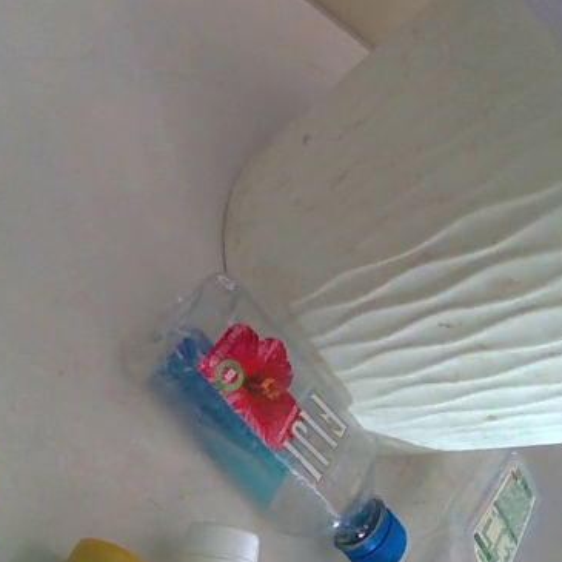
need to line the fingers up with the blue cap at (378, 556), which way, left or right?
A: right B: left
A
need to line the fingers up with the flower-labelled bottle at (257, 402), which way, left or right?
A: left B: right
A
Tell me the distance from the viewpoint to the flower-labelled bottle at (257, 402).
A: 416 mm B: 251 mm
B
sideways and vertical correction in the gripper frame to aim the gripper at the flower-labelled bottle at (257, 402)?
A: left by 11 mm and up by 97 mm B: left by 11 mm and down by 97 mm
B
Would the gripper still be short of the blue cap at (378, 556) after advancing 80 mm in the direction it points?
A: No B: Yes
B
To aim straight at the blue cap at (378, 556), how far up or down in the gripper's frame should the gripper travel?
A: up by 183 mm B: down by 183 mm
B
